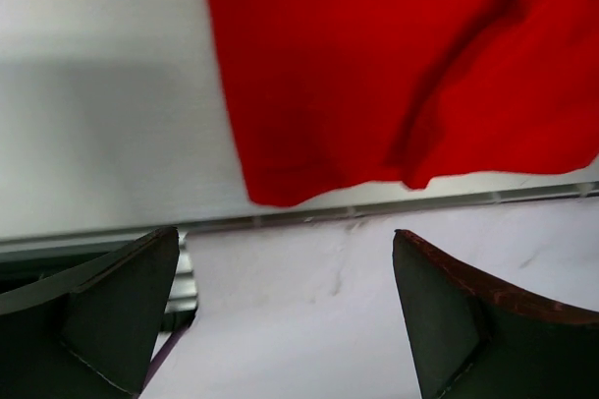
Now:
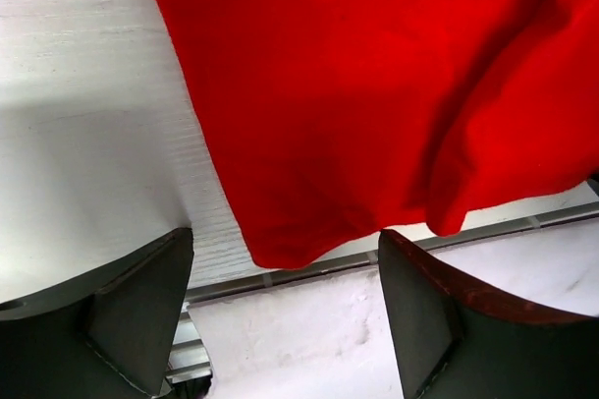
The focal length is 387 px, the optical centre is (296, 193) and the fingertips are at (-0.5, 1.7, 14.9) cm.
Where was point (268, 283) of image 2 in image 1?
[257, 224]
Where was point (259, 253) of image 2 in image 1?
[255, 190]
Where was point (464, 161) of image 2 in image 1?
[436, 131]
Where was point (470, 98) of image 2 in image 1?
[447, 73]
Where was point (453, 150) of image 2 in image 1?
[428, 119]
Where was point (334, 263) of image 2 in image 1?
[317, 213]
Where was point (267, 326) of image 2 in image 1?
[252, 266]
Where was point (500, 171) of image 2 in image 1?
[467, 143]
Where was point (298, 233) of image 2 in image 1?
[289, 178]
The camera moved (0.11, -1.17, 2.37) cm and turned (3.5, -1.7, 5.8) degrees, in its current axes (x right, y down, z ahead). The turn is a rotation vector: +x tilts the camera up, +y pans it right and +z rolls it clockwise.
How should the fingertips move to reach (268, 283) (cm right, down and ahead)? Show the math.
Same point in image 1: (257, 224)
Lens distortion: small
Without the rotation = (257, 224) rotated by (-3.5, 1.7, -5.8) degrees = (273, 251)
Shift in y = 251 - 283 = -32 px
Pixels from centre = 251 - 193 = 58 px
Depth = (focal length * move down - pixels from centre * move ahead) / shift = (387 * (-1.17) - 58 * 2.37) / (-32) = (-452.79 - 137.46) / (-32) = -590.25 / (-32) = 18.4 cm
Right of the camera = (x - centre x) * depth / focal length = (268 - 296) * 18.4 / 387 = -1.3 cm
Down from the camera = (y - centre y) * depth / focal length = (283 - 193) * 18.4 / 387 = 4.3 cm
From the fingertips = (right, down, depth) - fingertips = (-1.3, 4.3, 18.4) - (-0.5, 1.7, 14.9) = (-0.8, 2.6, 3.5) cm
Between the fingers? no
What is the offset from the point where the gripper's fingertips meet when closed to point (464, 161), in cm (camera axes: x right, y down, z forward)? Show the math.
Same point in image 1: (436, 131)
Lens distortion: small
Without the rotation = (436, 131) rotated by (-3.5, 1.7, -5.8) degrees = (442, 140)
Shift in x = 442 - 464 = -22 px
Pixels from centre = 442 - 296 = 146 px
Depth = (focal length * move right - pixels from centre * move ahead) / shift = (387 * 0.11 - 146 * 2.37) / (-22) = (42.57 - 346.02) / (-22) = -303.45 / (-22) = 13.8 cm
Right of the camera = (x - centre x) * depth / focal length = (464 - 296) * 13.8 / 387 = 6.0 cm
Down from the camera = (y - centre y) * depth / focal length = (161 - 193) * 13.8 / 387 = -1.1 cm
From the fingertips = (right, down, depth) - fingertips = (6.0, -1.1, 13.8) - (-0.5, 1.7, 14.9) = (6.5, -2.8, -1.1) cm
Between the fingers? no
